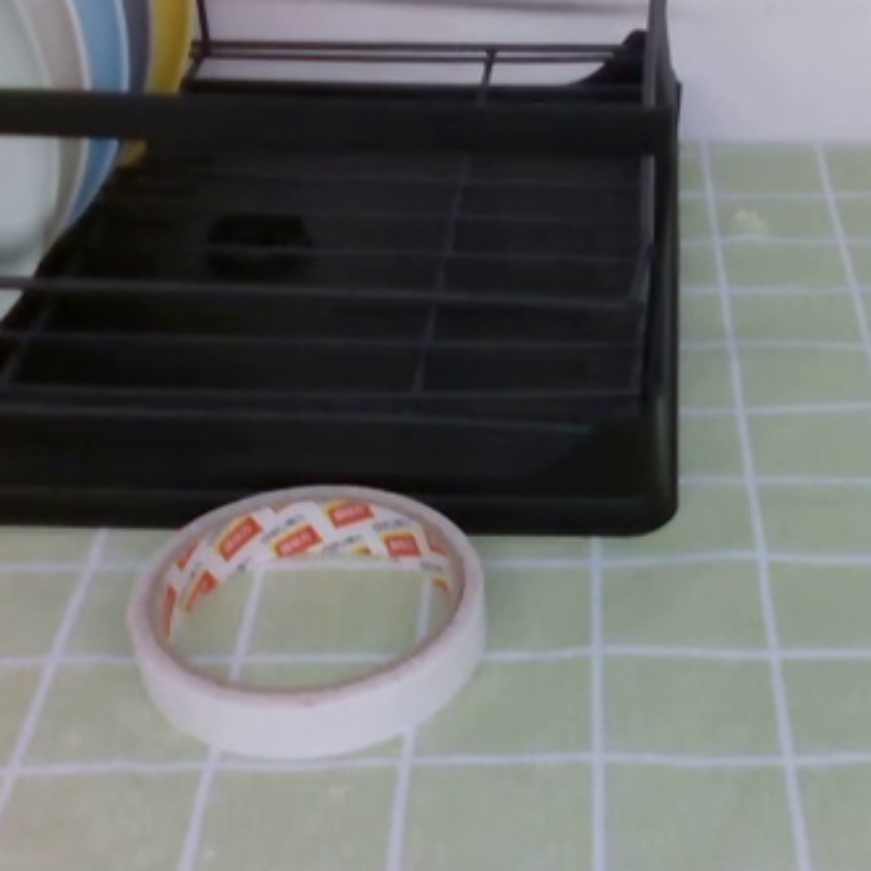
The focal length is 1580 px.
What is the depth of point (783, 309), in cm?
53.7
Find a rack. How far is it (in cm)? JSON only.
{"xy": [506, 241], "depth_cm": 54.2}
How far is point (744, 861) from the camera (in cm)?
35.1
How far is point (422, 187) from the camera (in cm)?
56.7
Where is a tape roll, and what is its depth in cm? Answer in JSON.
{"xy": [289, 524], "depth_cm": 42.9}
